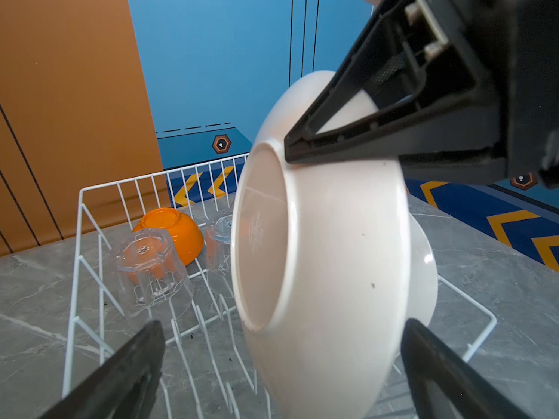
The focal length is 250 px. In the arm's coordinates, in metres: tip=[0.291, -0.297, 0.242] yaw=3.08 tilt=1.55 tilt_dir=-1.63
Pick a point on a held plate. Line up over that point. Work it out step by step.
Held plate: at (342, 250)
Spot straight below the gripper: (276, 403)
Gap right in the image ≈ 0.022 m
Gap up in the image ≈ 0.015 m
Image right, in the arm's axes = (cos(yaw), sin(yaw)) = (cos(3.08), sin(3.08)) = (-0.998, 0.062)
Image up, in the arm's axes = (-sin(yaw), cos(yaw)) = (-0.062, -0.998)
Move = gap right * image right + gap up * image up = 0.022 * (-0.998, 0.062) + 0.015 * (-0.062, -0.998) = (-0.023, -0.014) m
New position = tip + move = (0.291, -0.297) + (-0.023, -0.014) = (0.268, -0.311) m
Distance to move = sqrt((-0.023)^2 + (-0.014)^2) = 0.027 m
Lined up before moving (within 0.02 m)? 0.027 >= 0.02, so no
